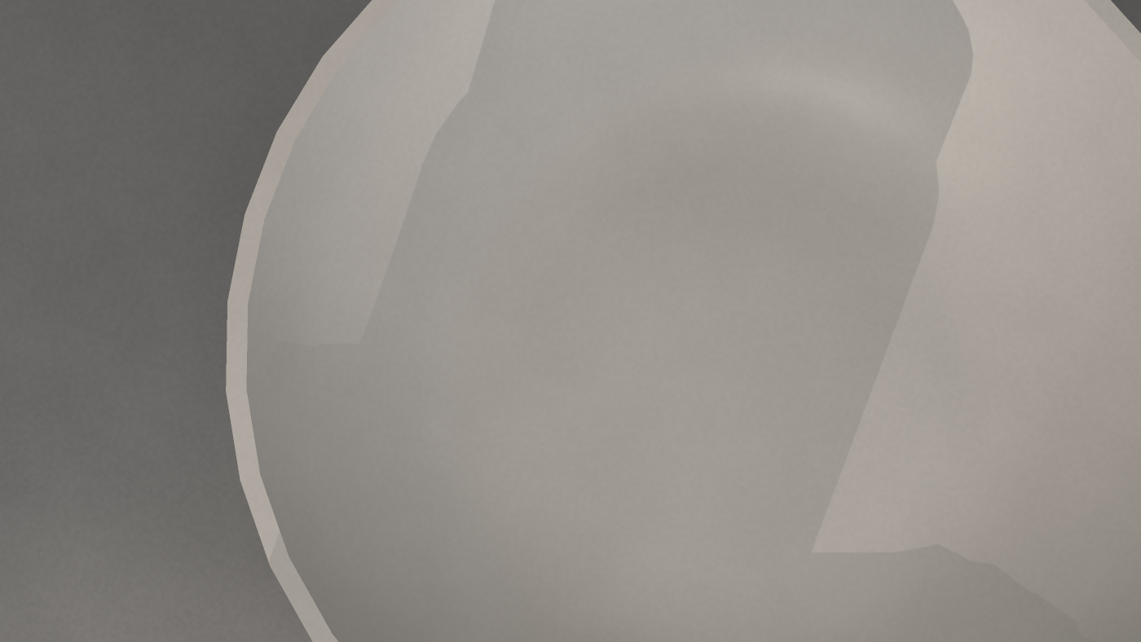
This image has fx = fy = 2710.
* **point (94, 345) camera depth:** 42 centimetres.
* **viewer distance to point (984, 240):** 42 centimetres.
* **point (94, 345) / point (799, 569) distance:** 12 centimetres.
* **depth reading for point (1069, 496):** 41 centimetres.
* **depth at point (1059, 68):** 41 centimetres.
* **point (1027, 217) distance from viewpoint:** 42 centimetres.
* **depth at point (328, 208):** 41 centimetres.
